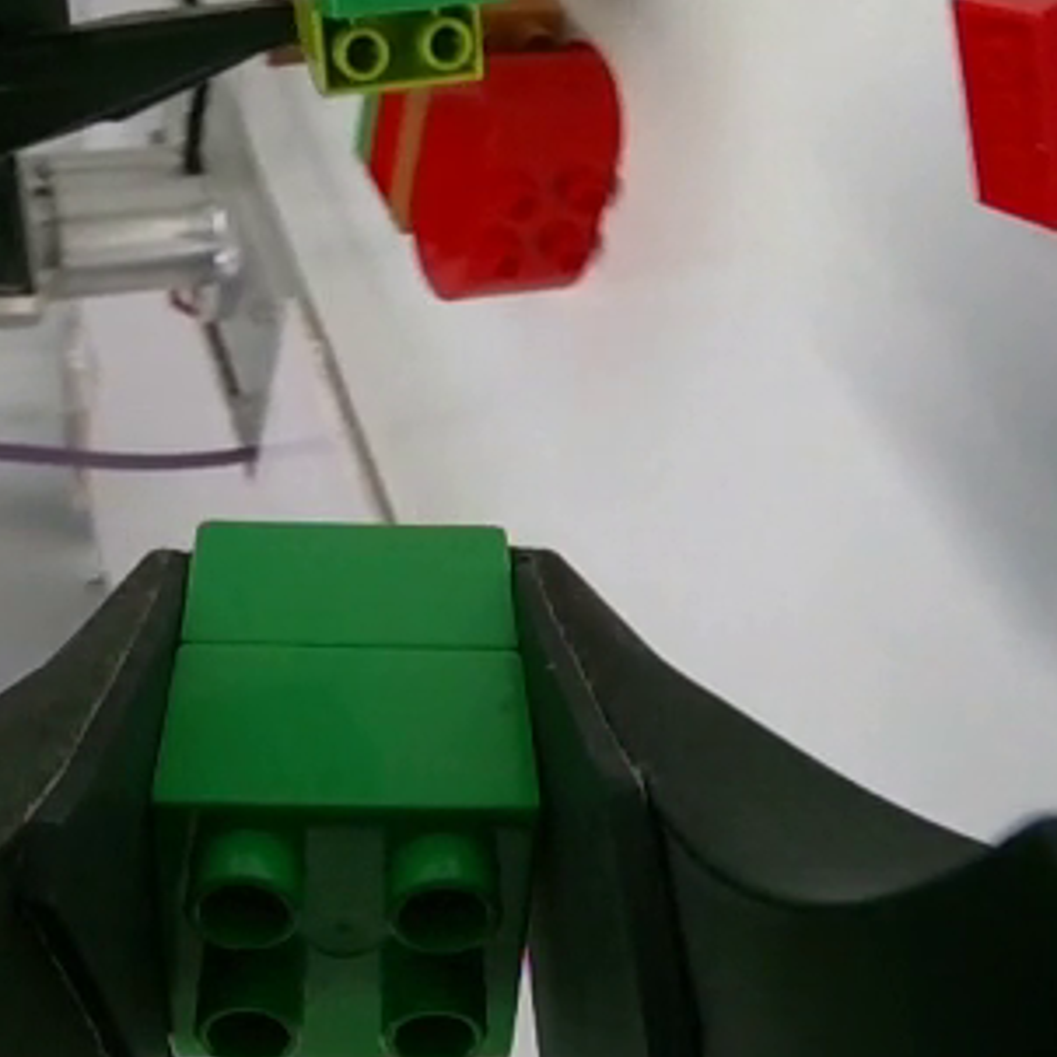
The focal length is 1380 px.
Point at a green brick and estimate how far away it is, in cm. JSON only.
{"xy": [267, 586], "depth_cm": 13.3}
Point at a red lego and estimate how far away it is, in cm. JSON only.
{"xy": [1055, 29], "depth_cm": 17.1}
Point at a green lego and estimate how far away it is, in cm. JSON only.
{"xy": [344, 764], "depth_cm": 11.3}
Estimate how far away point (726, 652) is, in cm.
29.0
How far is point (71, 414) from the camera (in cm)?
119.2
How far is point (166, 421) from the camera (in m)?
0.823
